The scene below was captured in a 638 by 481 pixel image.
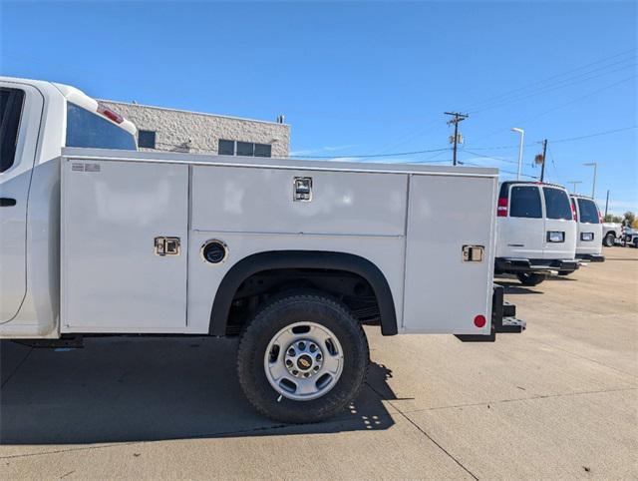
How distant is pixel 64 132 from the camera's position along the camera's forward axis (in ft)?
11.2

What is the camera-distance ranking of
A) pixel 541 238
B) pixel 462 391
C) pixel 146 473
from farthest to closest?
1. pixel 541 238
2. pixel 462 391
3. pixel 146 473

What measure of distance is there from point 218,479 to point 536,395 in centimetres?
294

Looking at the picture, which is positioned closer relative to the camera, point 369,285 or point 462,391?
point 369,285

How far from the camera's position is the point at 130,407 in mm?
3717

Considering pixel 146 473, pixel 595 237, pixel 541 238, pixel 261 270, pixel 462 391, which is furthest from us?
pixel 595 237

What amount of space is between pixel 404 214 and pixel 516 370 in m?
2.63

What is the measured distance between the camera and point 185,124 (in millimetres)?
21719

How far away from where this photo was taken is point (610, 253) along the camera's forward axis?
1009 inches

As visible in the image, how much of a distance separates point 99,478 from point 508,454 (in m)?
2.58

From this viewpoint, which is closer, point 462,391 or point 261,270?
point 261,270

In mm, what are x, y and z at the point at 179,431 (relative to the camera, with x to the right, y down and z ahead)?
(-980, 1345, 3365)

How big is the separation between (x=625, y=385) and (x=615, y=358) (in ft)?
3.46

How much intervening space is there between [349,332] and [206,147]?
2021 centimetres

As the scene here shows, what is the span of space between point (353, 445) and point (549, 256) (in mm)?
8180

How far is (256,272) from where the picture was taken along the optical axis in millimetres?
3426

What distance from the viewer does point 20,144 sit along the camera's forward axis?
3270 mm

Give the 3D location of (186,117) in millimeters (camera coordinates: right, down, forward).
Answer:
(-5992, -5585, 21672)

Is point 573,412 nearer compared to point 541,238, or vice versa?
point 573,412

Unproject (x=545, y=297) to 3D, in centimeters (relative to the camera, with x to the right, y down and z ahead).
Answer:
(465, 118, 980)

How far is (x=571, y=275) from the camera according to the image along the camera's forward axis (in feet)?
46.4

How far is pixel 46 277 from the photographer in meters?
3.21

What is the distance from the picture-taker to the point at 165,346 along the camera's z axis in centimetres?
538
